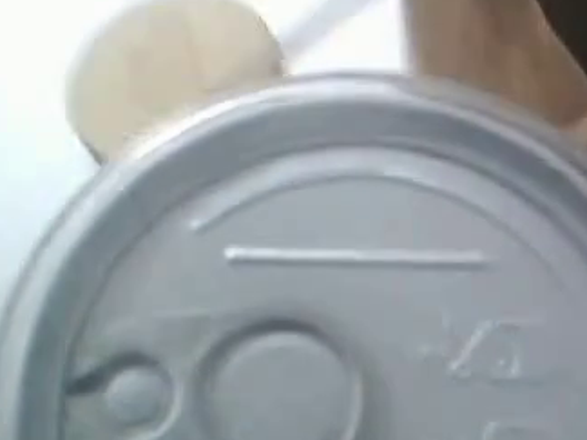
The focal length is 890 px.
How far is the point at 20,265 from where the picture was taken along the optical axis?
55.4 centimetres

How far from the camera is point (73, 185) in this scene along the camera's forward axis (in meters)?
0.575

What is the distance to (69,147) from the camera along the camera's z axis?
1.940ft

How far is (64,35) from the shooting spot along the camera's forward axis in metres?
0.638
